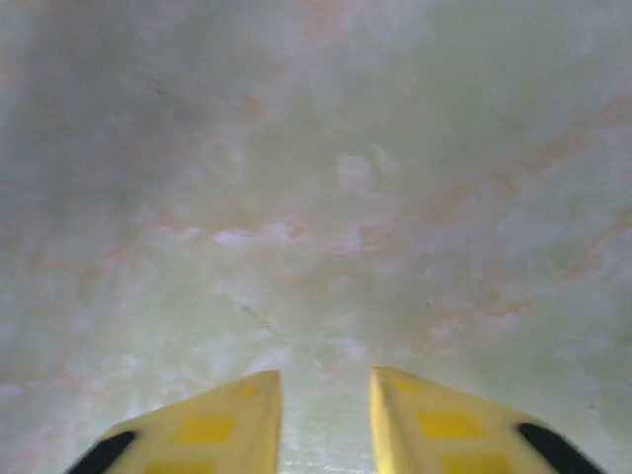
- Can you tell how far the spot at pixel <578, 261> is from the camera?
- 4.8 in.
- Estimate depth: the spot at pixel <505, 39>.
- 5.3 in.
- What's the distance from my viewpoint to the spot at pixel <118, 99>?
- 7.6 in.
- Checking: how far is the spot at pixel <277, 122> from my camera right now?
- 6.3 in.
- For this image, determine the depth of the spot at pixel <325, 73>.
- 6.1 in.
